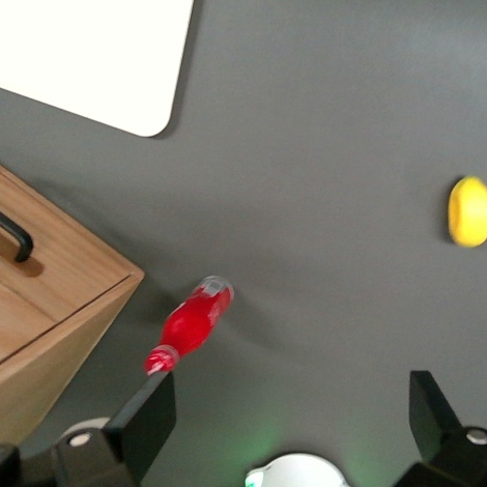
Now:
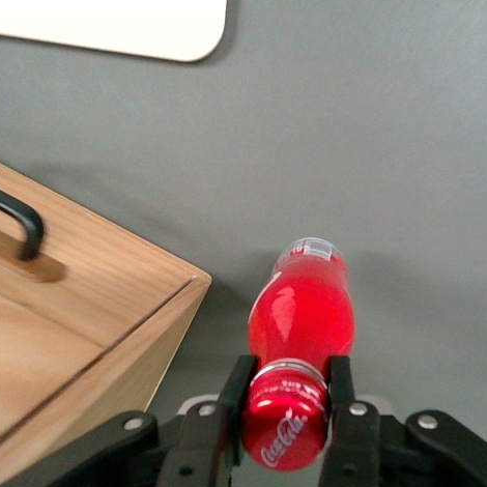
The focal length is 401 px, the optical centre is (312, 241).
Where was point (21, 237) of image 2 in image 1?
[18, 245]
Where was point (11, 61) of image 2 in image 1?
[28, 111]
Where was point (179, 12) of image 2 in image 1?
[142, 103]
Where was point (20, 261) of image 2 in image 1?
[16, 262]
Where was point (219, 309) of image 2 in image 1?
[148, 295]
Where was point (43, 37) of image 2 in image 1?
[50, 101]
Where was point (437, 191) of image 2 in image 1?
[301, 248]
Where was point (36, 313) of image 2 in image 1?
[21, 297]
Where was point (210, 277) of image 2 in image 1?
[144, 274]
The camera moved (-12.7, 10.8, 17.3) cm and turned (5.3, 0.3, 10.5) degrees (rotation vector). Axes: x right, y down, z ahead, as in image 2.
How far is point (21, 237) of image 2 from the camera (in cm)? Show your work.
Same point in image 1: (18, 245)
Lens distortion: small
With the camera's turn undone = (18, 245) rotated by (-5.3, -0.3, -10.5) degrees = (21, 337)
Shift in y = 337 − 237 = 100 px
Pixels from centre = 337 − 241 = 96 px
Depth = (focal length × move down − pixels from centre × move ahead) ÷ shift = (401 × 10.8 − 96 × 17.3) ÷ 100 = (4330.8 − 1660.8) ÷ 100 = 2670 ÷ 100 = 26.7 cm
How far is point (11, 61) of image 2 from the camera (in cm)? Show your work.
Same point in image 1: (28, 111)
Lens distortion: small
With the camera's turn undone = (28, 111) rotated by (-5.3, -0.3, -10.5) degrees = (15, 203)
Shift in y = 203 − 61 = 142 px
Pixels from centre = 203 − 241 = -38 px
Depth = (focal length × move down − pixels from centre × move ahead) ÷ shift = (401 × 10.8 − (-38) × 17.3) ÷ 142 = (4330.8 − (-657.4)) ÷ 142 = 4988.2 ÷ 142 = 35.1 cm
